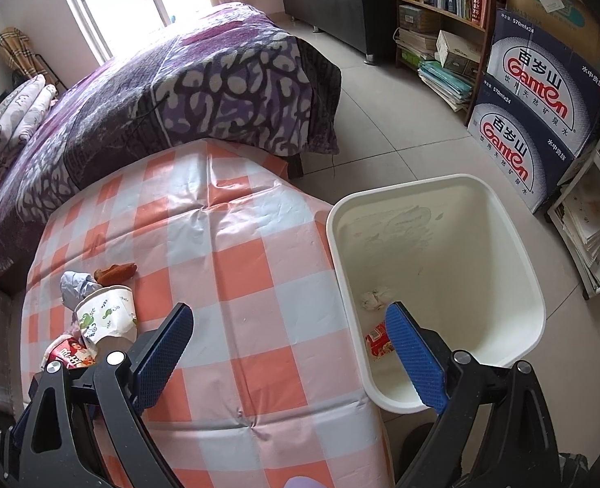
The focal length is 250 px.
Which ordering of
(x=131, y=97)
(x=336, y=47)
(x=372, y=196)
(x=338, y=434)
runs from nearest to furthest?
(x=338, y=434) → (x=372, y=196) → (x=131, y=97) → (x=336, y=47)

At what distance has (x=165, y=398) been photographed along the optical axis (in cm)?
18.8

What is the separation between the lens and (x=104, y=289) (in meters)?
0.213

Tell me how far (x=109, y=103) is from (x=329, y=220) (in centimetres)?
51.9

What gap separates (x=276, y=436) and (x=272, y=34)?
609mm

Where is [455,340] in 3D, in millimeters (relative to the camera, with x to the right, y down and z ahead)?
(278, 173, 364)

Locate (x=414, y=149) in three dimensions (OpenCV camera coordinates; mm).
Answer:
(332, -268, 633)

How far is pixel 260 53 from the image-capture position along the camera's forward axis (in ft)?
1.100

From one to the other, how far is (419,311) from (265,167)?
1.296 feet

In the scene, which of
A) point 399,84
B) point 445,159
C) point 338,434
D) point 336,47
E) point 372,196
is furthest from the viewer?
point 336,47

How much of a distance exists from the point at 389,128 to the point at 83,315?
835 millimetres

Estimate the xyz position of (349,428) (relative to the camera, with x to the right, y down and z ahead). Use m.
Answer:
(0.042, 0.152, 0.163)

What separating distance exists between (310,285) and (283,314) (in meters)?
0.036

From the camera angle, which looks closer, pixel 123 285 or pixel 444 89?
pixel 123 285

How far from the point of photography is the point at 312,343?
202 mm

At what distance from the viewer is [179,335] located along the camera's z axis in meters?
0.094

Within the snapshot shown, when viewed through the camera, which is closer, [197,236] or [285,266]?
[285,266]

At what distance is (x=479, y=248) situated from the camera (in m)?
0.284

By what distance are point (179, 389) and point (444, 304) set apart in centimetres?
43.8

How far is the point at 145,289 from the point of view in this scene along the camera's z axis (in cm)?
24.6

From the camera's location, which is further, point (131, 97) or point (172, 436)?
point (131, 97)

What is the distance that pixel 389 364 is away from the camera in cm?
36.1

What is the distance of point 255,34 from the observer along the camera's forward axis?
1.224 feet
